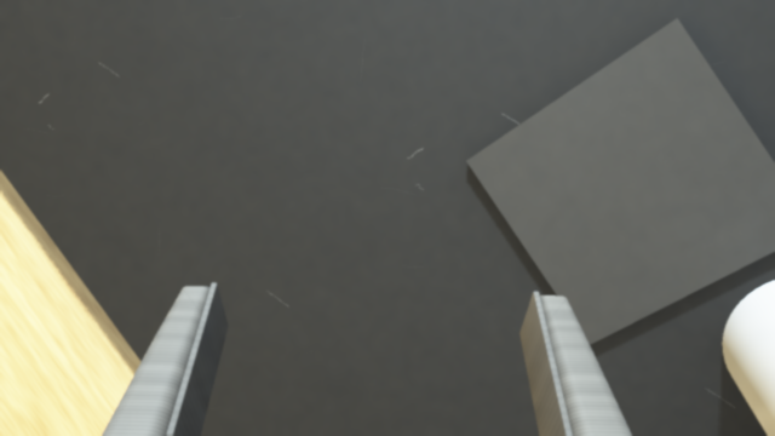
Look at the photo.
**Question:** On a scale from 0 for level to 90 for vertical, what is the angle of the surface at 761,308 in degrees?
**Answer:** 88 deg

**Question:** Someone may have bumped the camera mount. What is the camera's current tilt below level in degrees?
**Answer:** 71 deg

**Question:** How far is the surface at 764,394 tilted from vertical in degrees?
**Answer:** 1 deg

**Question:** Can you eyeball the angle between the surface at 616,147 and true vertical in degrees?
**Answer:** 90 deg

